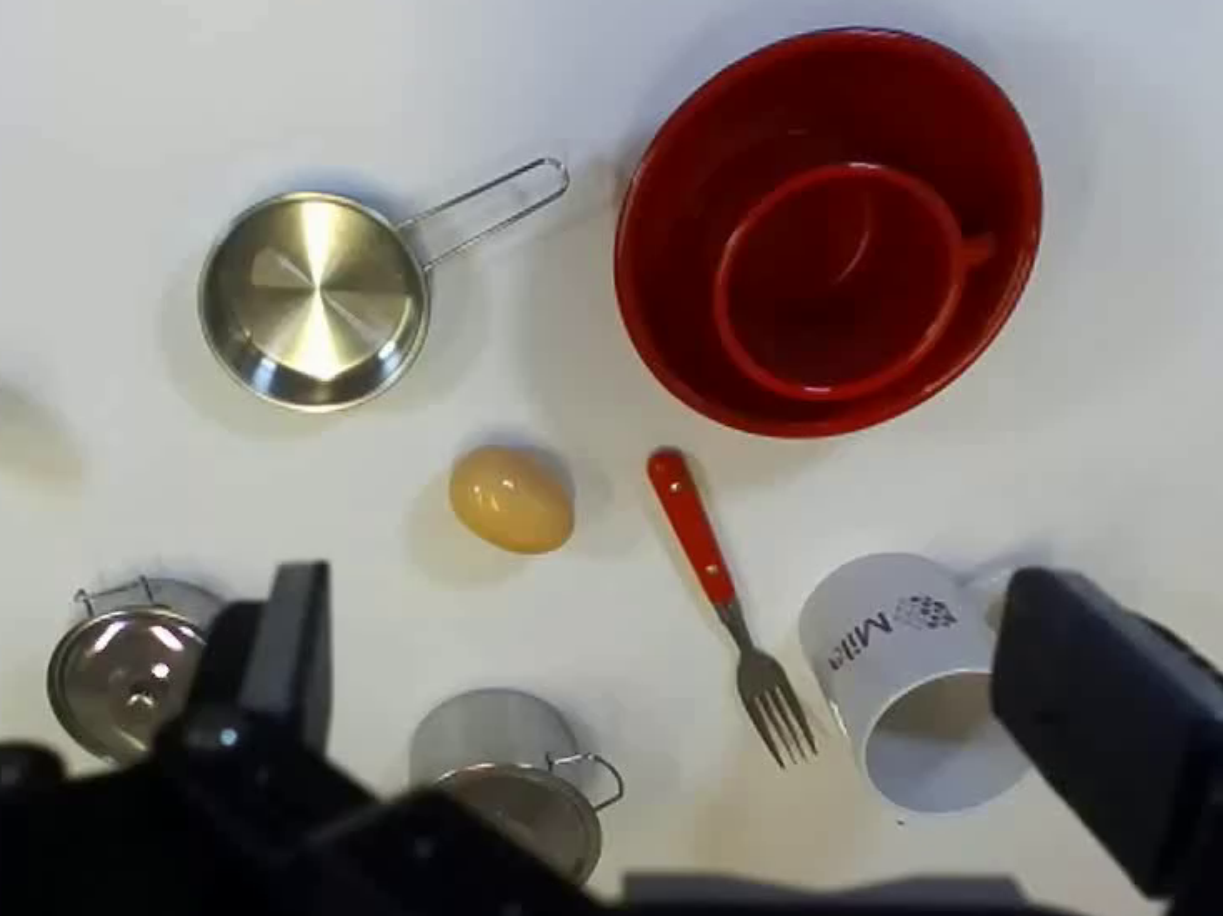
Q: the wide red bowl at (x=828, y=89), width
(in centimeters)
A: 16.4cm
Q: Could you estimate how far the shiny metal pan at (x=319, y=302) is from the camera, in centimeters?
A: 55.3cm
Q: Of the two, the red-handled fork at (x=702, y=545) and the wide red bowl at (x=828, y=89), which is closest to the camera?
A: The wide red bowl
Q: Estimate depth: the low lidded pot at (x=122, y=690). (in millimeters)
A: 612mm
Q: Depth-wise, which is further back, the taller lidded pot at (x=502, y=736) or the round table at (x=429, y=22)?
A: The taller lidded pot
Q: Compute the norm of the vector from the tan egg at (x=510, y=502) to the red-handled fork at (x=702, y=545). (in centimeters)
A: 10.5cm
